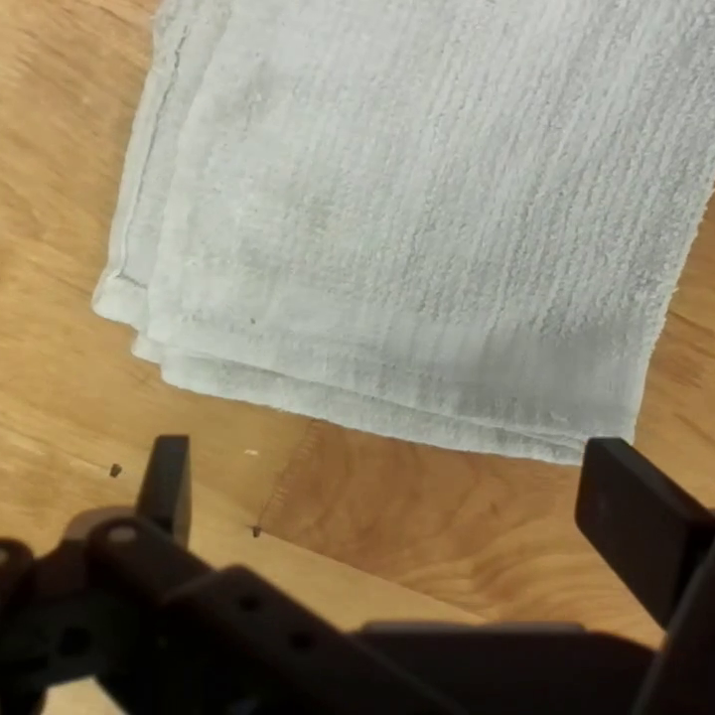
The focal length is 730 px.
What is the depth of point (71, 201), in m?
0.27
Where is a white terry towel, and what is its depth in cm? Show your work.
Position in the image: (421, 167)
Edges: (138, 113), (691, 239)
Span in pixels = sqrt((691 - 138)**2 + (239 - 113)**2) = 567 px
Actual span ~ 20.6 cm
Depth = focal length * actual span / span in pixels = 730 * 20.6 / 567 = 26.5 cm
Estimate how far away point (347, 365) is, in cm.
27.8
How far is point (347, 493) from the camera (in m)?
0.31
